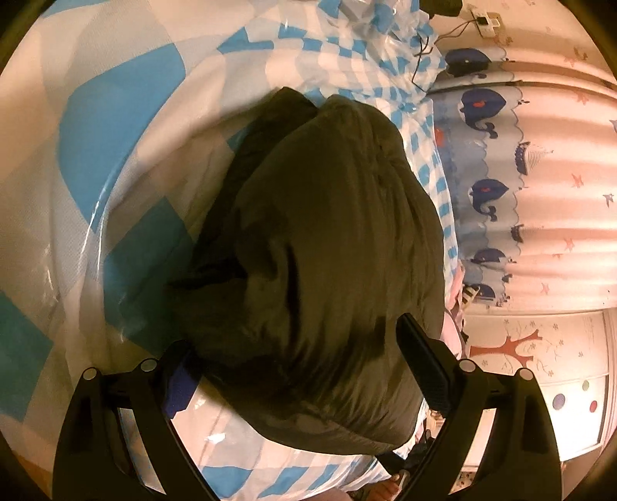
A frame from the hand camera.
* **the dark olive puffy jacket seen at (320, 262) distance from viewpoint (mm):** 97
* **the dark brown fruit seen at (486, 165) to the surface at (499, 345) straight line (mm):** Dark brown fruit not found.
* **viewer distance to the surface at (284, 185) (mm):** 100
* **the surface at (255, 404) → the surface at (161, 333) length (mm):** 57
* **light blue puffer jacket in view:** No.
